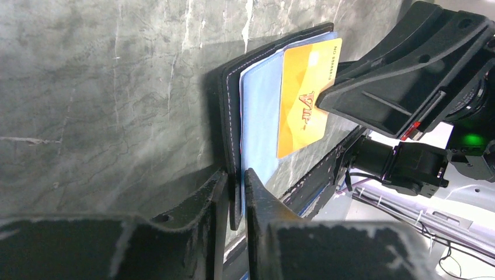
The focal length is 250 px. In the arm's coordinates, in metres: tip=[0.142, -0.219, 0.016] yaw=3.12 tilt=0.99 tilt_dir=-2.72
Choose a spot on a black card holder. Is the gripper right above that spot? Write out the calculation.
Black card holder: pixel (231, 70)
Spot straight below the gripper: (219, 163)
Error right in the picture ≈ -0.002 m
Error up in the picture ≈ 0.060 m
Picture right, in the arm's axes = (cos(yaw), sin(yaw)) = (cos(3.12), sin(3.12)) = (-1.000, 0.022)
Picture up, in the arm's axes = (-sin(yaw), cos(yaw)) = (-0.022, -1.000)
Move = error right · picture right + error up · picture up = -0.002 · (-1.000, 0.022) + 0.060 · (-0.022, -1.000) = (0.001, -0.060) m
Goal = tip + move = (0.142, -0.219) + (0.001, -0.060) = (0.143, -0.279) m
Distance to move = √(0.001² + (-0.060)²) = 0.060 m
Lined up (within 0.02 m)? 0.060 ≥ 0.02, so no
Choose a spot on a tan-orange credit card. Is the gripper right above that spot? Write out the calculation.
Tan-orange credit card: pixel (310, 59)
Spot straight below the gripper: (219, 163)
Error right in the picture ≈ 0.071 m
Error up in the picture ≈ 0.055 m
Picture right, in the arm's axes = (cos(yaw), sin(yaw)) = (cos(3.12), sin(3.12)) = (-1.000, 0.022)
Picture up, in the arm's axes = (-sin(yaw), cos(yaw)) = (-0.022, -1.000)
Move = error right · picture right + error up · picture up = 0.071 · (-1.000, 0.022) + 0.055 · (-0.022, -1.000) = (-0.072, -0.053) m
Goal = tip + move = (0.142, -0.219) + (-0.072, -0.053) = (0.070, -0.272) m
Distance to move = √((-0.072)² + (-0.053)²) = 0.089 m
Lined up (within 0.02 m)? 0.089 ≥ 0.02, so no
